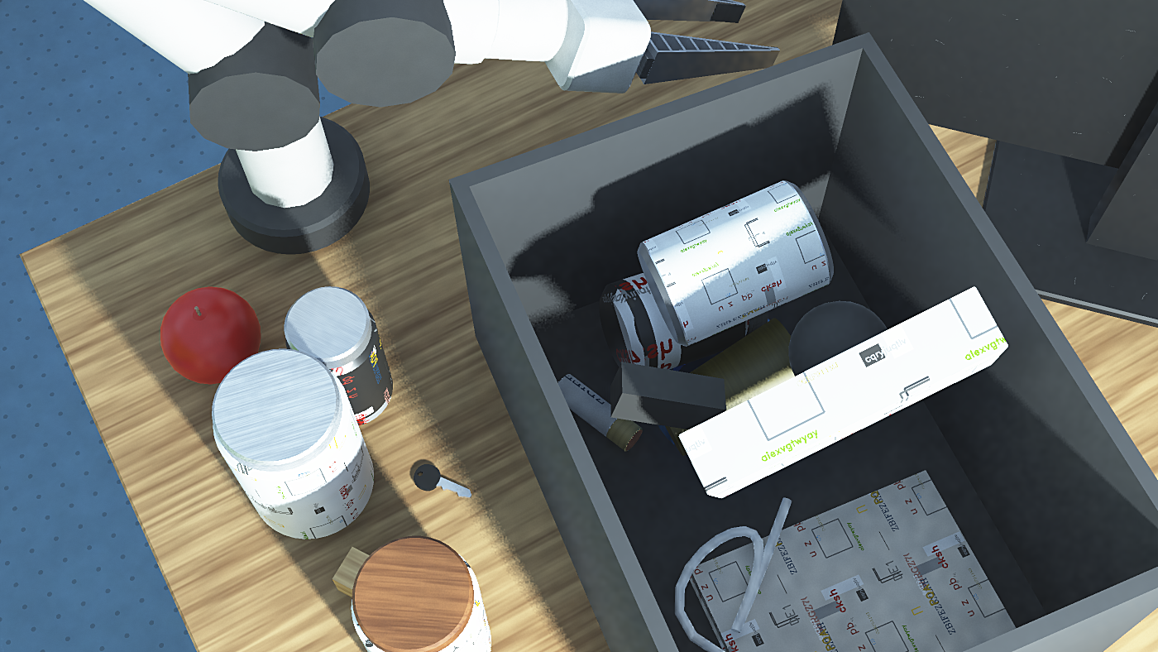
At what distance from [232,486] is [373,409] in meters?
0.12

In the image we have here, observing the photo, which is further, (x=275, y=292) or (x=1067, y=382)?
(x=275, y=292)

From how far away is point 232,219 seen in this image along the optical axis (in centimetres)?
112.1

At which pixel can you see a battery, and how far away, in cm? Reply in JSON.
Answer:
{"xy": [598, 413], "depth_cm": 104.2}

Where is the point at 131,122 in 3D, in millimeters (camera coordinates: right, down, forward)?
(-659, -300, 2093)

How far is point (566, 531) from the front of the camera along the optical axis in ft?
3.22

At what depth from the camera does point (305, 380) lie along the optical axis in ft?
3.04

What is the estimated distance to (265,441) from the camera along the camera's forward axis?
90.7 centimetres

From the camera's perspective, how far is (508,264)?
100.3cm

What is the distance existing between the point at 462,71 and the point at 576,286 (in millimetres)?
255

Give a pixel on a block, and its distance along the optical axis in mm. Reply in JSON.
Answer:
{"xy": [665, 396], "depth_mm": 876}

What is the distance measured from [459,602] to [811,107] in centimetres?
41.4

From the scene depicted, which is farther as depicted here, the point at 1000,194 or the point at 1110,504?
the point at 1000,194

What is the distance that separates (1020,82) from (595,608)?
0.48 m

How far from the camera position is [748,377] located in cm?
95.7

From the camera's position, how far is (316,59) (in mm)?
891

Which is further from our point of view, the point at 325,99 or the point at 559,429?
the point at 325,99

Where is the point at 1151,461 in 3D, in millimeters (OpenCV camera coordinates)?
(421, 99, 1044)

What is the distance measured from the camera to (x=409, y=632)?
861mm
